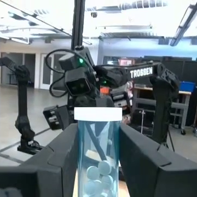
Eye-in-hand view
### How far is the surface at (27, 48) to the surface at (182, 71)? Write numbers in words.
Fourteen feet.

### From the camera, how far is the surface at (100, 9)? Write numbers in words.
Thirteen feet.

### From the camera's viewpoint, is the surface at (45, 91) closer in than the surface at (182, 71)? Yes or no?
No.

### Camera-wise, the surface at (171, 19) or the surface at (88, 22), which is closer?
The surface at (171, 19).

